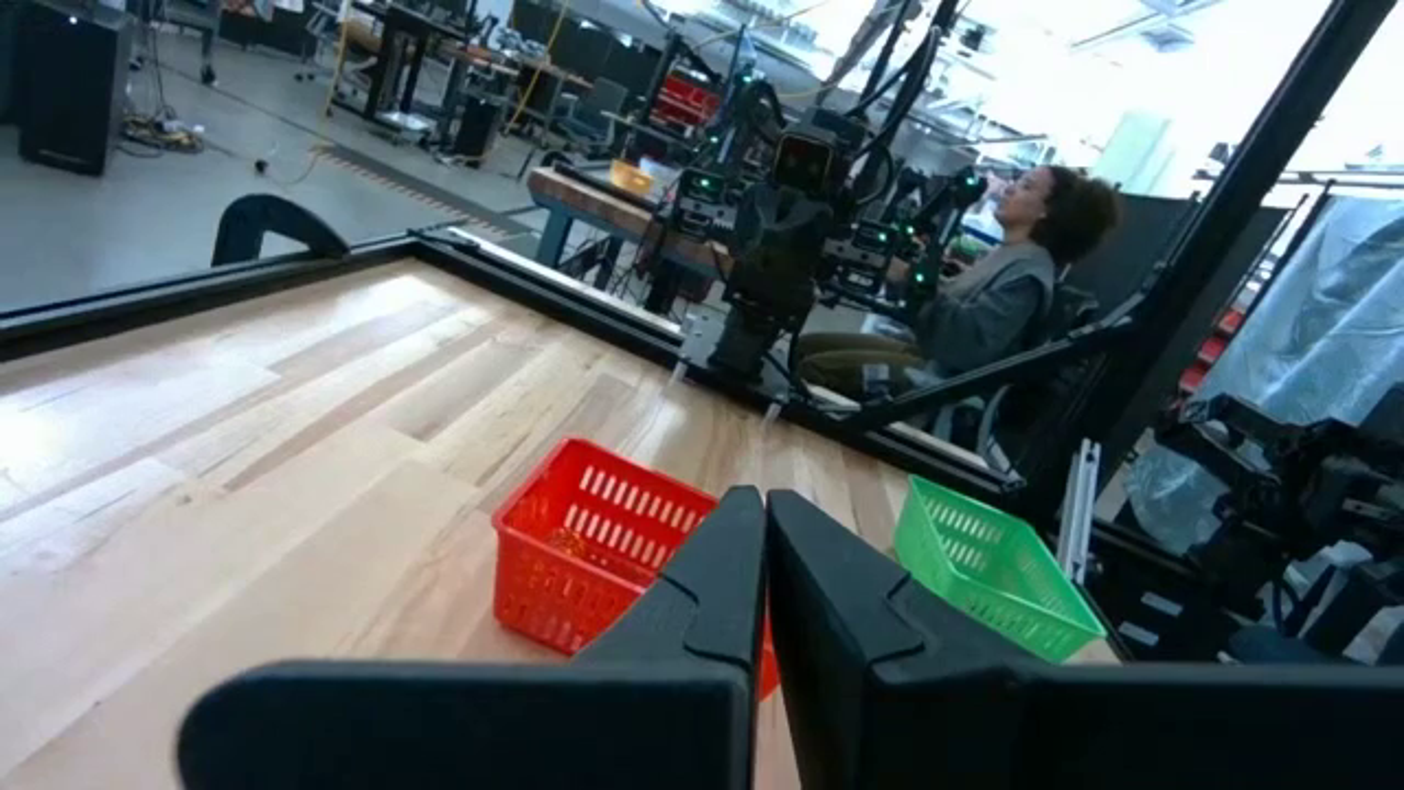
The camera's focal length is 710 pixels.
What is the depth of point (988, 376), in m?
0.738
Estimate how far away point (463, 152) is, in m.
5.319
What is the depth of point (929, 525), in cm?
51.4
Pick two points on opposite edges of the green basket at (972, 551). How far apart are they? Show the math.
True size ≈ 15.7 cm
Edges: (903, 512), (1104, 633)
Apparent size = √((1104 - 903)² + (633 - 512)²) = 235 px
